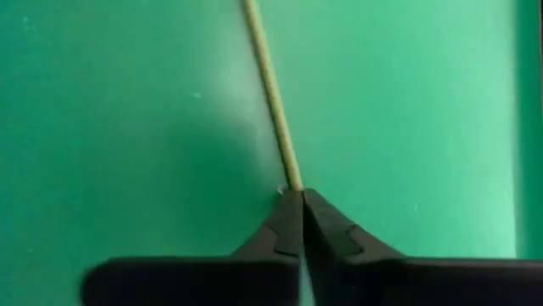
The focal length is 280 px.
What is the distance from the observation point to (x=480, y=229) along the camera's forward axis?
0.13 metres

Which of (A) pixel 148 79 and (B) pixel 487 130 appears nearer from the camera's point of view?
(A) pixel 148 79

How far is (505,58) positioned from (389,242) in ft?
0.35

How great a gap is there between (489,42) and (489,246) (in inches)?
3.89

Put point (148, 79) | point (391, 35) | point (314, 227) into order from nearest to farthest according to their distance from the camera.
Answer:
point (314, 227)
point (148, 79)
point (391, 35)

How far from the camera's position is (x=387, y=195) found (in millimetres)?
121

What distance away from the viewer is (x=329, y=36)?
0.12m

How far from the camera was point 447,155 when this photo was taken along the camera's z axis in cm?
12.8

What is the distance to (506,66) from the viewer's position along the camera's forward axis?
5.30 inches

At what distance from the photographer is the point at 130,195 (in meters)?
0.10

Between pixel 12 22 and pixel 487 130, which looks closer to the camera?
pixel 12 22

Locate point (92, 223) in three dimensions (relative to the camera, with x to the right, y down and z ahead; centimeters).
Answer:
(-6.5, 2.4, 9.7)

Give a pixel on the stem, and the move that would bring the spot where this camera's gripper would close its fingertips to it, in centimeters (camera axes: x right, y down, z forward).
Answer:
(291, 180), offset (-0.4, -0.8, 0.2)

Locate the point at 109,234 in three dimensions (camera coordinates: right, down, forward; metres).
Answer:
(-0.060, 0.028, 0.098)

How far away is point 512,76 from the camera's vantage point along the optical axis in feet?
0.44

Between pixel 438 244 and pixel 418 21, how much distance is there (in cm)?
10.3

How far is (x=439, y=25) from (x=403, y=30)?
19 mm

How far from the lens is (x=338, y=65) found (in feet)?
0.38
